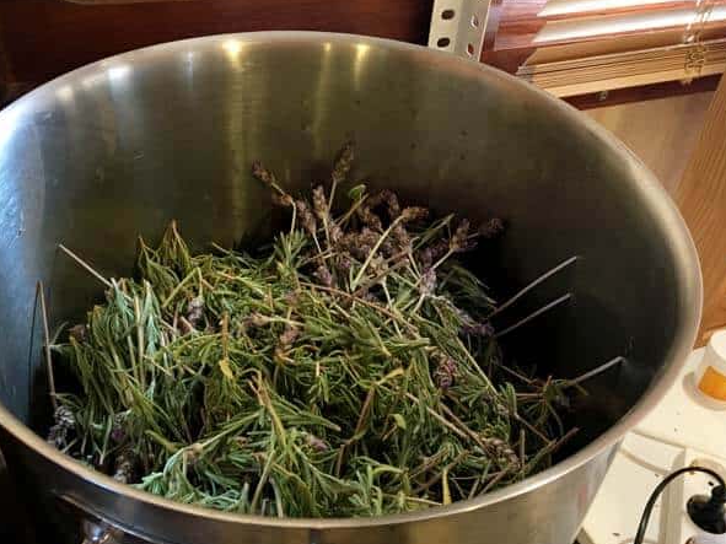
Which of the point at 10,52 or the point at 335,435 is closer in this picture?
the point at 335,435

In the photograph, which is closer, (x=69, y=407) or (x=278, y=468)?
(x=278, y=468)

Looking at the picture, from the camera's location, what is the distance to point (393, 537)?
0.38 meters

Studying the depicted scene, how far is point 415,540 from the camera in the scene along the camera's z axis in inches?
15.2

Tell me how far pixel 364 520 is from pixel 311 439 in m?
0.18

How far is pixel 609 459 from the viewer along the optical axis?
461 millimetres

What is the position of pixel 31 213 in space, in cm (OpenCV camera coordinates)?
(-26, -5, 62)

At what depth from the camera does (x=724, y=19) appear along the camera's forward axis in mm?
1013

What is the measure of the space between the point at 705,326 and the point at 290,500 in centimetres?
77

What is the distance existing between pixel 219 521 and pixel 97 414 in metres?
0.29

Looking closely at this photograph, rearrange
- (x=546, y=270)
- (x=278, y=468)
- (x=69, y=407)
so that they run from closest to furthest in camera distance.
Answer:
(x=278, y=468) → (x=69, y=407) → (x=546, y=270)

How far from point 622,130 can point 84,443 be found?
2.66 ft

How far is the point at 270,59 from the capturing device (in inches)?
27.5

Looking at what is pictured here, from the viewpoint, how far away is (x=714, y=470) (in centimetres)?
79

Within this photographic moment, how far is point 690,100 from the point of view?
1088mm

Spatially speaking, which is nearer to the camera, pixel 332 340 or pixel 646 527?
pixel 332 340

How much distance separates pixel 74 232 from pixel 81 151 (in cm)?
7

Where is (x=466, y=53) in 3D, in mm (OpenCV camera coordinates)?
(111, -234, 851)

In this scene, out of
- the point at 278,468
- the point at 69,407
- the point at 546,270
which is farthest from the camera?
the point at 546,270

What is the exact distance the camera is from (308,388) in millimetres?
594

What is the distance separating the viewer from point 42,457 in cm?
39

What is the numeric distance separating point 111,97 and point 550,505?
46cm

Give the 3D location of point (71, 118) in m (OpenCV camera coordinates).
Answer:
(-0.23, -0.12, 0.63)
